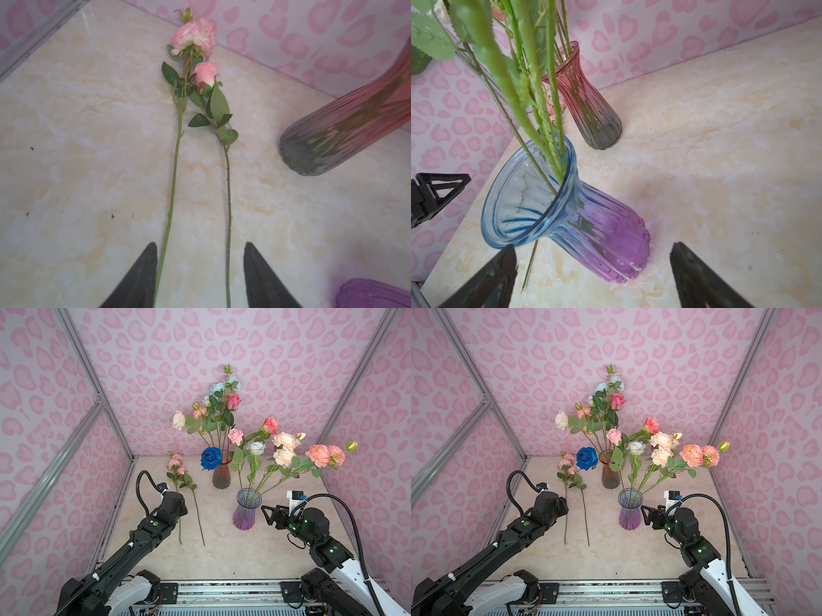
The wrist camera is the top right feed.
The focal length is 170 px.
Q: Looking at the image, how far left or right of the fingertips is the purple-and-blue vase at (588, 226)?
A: Left: 0.3 cm
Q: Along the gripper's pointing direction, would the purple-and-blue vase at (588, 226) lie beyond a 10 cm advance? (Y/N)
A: N
